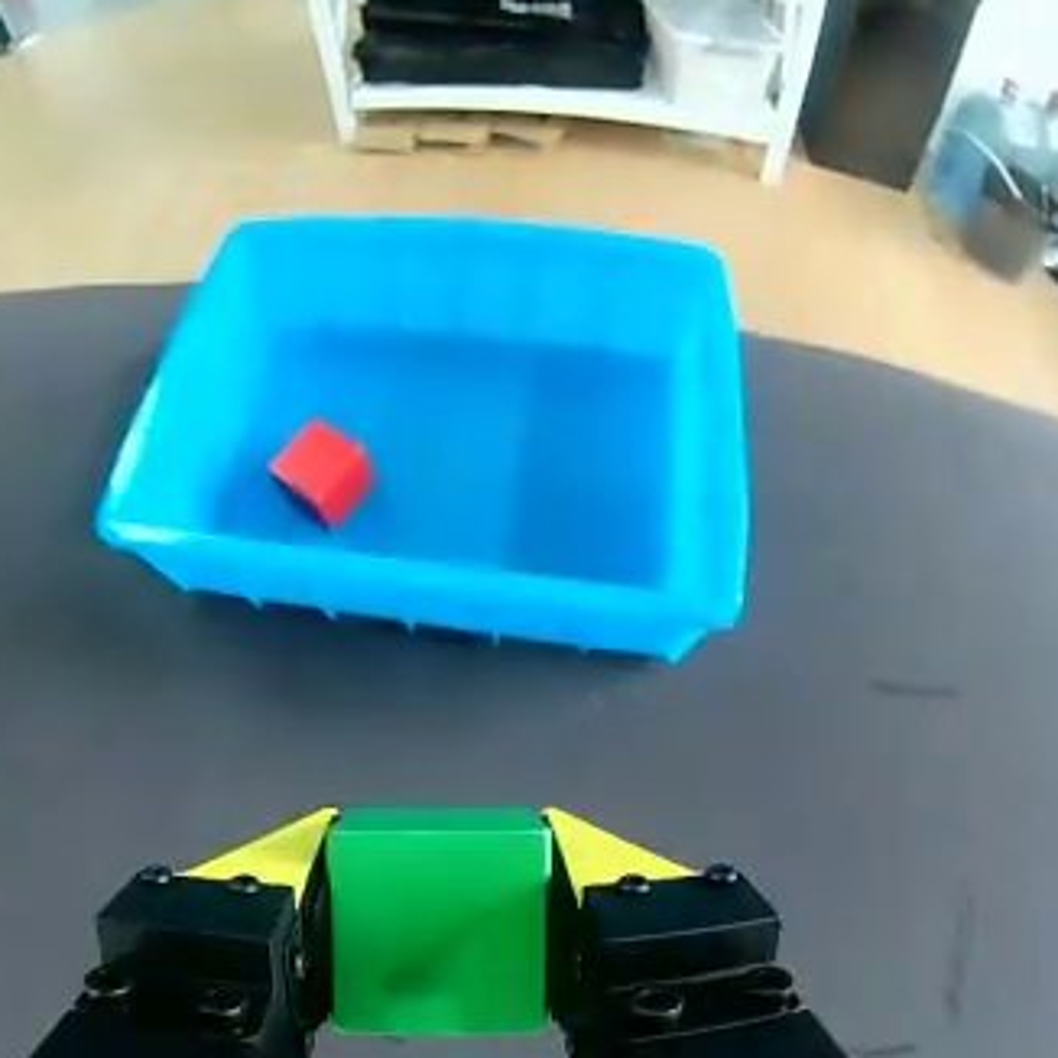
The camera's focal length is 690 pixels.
Query: For this image, determine the depth of the red cube located at [322, 465].
[A] 18 cm [B] 28 cm [C] 44 cm [D] 11 cm
Result: B
Query: Not the length, the width: how wide is the red cube located at [322, 465]? (in centimetres) No need to be exact.
Result: 4 cm
Query: Compare the green cube located at [439, 890] with the blue plastic box located at [540, 384]: which one is closer to the camera?
[A] the green cube [B] the blue plastic box
Result: A
